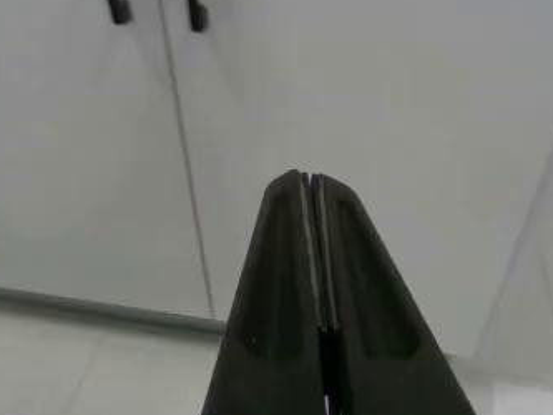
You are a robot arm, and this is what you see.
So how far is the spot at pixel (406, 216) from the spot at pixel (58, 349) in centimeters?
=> 63.4 centimeters.
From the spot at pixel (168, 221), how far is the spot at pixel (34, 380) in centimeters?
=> 38.7 centimeters.
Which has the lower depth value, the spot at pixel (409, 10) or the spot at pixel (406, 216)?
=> The spot at pixel (409, 10).
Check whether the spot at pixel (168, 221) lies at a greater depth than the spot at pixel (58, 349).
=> No.
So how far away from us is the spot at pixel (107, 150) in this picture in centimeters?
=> 67.9 centimeters.
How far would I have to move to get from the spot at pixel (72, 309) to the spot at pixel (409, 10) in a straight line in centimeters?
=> 78.6 centimeters.
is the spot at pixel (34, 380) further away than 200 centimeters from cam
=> No.
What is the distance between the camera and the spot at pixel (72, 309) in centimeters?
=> 98.1 centimeters.
